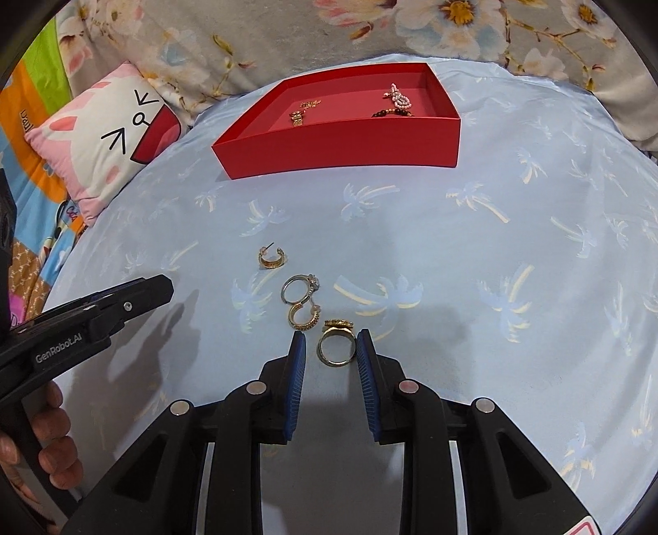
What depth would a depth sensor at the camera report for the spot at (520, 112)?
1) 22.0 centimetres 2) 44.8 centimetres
1
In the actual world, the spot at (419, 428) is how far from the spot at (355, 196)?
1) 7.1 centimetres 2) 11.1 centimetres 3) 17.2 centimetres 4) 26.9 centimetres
3
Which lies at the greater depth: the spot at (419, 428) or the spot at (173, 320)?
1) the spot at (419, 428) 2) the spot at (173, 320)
2
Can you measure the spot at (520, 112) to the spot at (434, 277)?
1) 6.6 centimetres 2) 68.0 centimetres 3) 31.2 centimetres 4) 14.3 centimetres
3
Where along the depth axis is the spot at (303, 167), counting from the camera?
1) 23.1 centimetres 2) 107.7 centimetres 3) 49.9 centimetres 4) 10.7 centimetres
1
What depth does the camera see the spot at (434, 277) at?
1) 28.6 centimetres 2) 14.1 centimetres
2
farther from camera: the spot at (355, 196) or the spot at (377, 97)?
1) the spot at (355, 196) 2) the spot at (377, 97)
2
